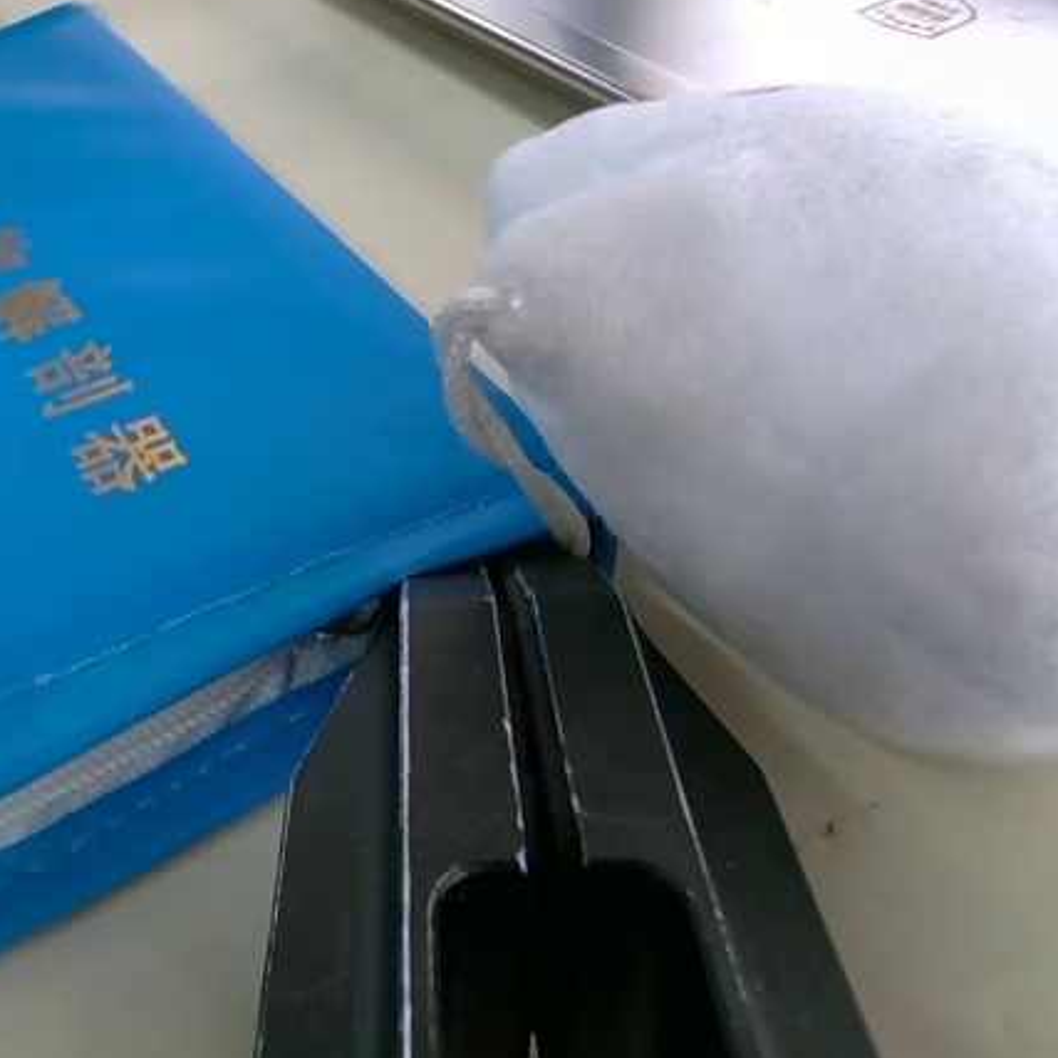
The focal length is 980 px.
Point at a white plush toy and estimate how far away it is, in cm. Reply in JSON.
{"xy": [836, 395], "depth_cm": 6.3}
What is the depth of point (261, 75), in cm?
21.2
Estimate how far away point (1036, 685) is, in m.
0.06
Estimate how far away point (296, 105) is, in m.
0.20
